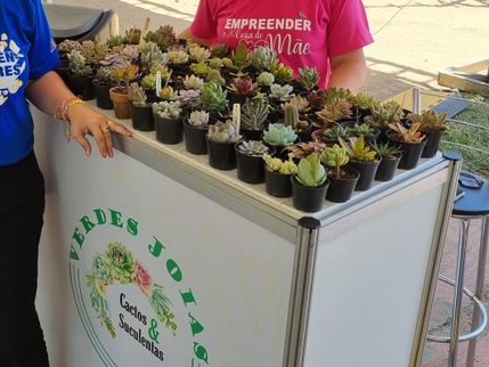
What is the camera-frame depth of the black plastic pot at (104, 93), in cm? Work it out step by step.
Edges: (102, 81), (104, 109)
Actual span across the line of sight ≈ 7.9 cm
Apparent span = sqrt((104 - 102)^2 + (109 - 81)^2) = 28 px
Focal length ≈ 700 px
Distance = focal length * actual span / apparent span = 700 * 7.9 / 28 = 197.5 cm
